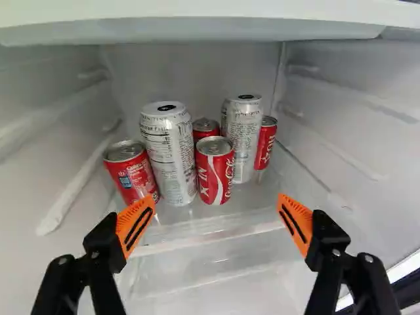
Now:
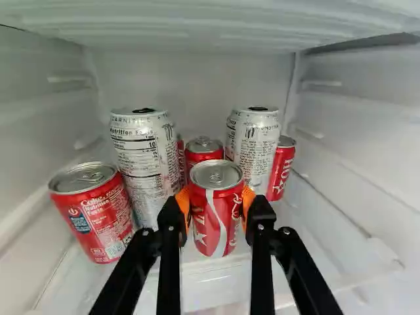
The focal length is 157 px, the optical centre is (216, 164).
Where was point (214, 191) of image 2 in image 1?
[213, 157]
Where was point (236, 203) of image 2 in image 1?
[228, 166]
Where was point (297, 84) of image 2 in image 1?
[284, 67]
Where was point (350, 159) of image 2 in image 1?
[320, 133]
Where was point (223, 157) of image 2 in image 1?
[219, 133]
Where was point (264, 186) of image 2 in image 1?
[250, 158]
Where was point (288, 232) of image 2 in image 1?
moved
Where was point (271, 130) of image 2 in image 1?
[253, 115]
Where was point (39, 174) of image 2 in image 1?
[87, 150]
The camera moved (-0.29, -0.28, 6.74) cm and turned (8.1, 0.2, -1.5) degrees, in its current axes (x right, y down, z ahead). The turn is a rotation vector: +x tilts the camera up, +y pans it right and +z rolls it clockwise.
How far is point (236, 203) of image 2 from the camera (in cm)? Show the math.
Same point in image 1: (228, 166)
Lens distortion: small
With the camera's turn undone = (228, 166) rotated by (-8.1, -0.2, 1.5) degrees = (227, 189)
Parallax in y = 189 - 203 = -14 px
Pixels from centre = 189 - 164 = 25 px
Depth = (focal length * move down - pixels from centre * move ahead) / parallax = (157 * (-0.28) - 25 * 6.74) / (-14) = (-43.96 - 168.5) / (-14) = -212.46 / (-14) = 15.2 cm
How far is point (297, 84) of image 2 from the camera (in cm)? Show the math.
Same point in image 1: (284, 67)
Lens distortion: small
With the camera's turn undone = (284, 67) rotated by (-8.1, -0.2, 1.5) degrees = (281, 97)
Parallax in x = 281 - 297 = -16 px
Pixels from centre = 281 - 216 = 65 px
Depth = (focal length * move right - pixels from centre * move ahead) / parallax = (157 * (-0.29) - 65 * 6.74) / (-16) = (-45.53 - 438.1) / (-16) = -483.63 / (-16) = 30.2 cm
